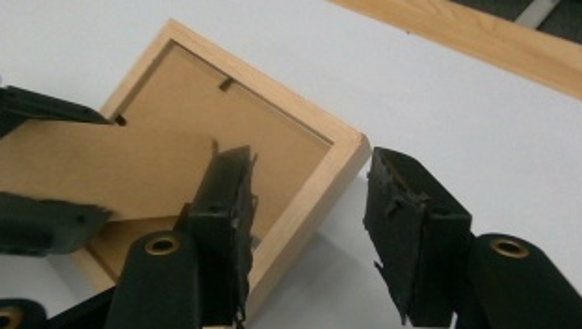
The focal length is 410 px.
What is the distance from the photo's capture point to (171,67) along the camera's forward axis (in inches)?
7.73

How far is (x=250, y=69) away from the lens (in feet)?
0.580

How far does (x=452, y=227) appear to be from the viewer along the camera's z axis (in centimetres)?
7.2

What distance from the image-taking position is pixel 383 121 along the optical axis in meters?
0.266

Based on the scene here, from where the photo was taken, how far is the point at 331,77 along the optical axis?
11.52 inches

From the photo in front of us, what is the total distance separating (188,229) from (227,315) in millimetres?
18

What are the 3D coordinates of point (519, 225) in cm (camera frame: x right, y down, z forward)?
(12.1, 3.2, 21.9)

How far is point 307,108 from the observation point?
0.536ft

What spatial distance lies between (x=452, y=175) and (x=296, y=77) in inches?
4.95

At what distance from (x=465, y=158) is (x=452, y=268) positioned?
0.621ft

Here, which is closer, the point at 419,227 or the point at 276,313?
the point at 419,227

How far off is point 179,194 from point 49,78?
205mm

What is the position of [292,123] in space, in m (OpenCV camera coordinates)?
(0.001, -0.017, 0.169)

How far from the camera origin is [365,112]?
27.1 cm

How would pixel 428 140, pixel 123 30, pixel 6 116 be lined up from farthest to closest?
pixel 123 30, pixel 428 140, pixel 6 116

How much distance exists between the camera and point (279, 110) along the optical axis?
0.170 m

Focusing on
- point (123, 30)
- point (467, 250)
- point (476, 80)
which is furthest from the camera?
point (123, 30)

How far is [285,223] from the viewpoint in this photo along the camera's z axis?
0.151 metres

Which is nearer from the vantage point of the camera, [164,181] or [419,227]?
[419,227]

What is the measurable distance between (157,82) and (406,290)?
0.529ft

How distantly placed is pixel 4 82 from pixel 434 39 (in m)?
0.347

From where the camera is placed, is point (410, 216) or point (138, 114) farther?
point (138, 114)

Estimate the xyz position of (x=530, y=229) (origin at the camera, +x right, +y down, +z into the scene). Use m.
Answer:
(0.126, 0.034, 0.218)
